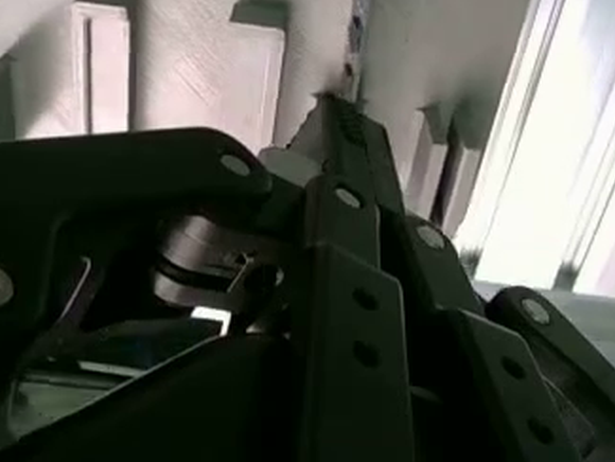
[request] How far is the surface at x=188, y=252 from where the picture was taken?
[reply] 11.2 centimetres
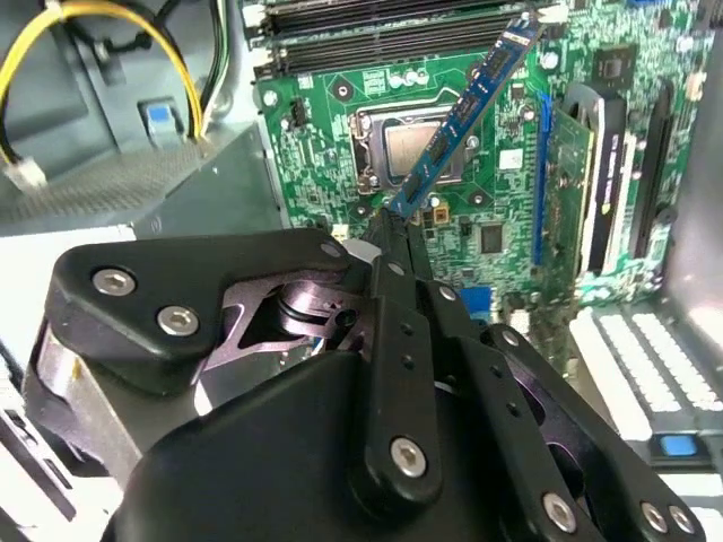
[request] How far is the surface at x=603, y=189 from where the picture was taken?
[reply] 20.2 centimetres
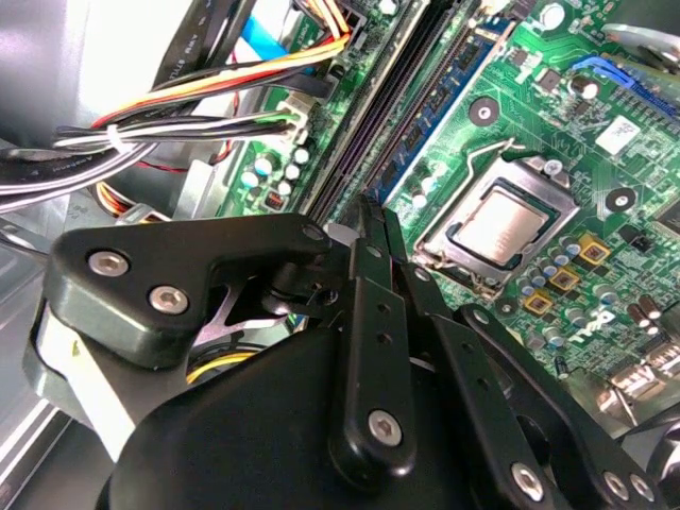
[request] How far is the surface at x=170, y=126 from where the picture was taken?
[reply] 13.5 centimetres
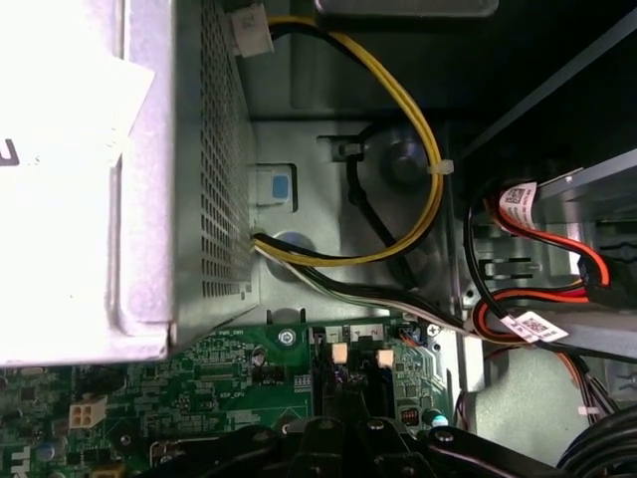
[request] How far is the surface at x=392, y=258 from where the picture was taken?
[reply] 20.9 centimetres
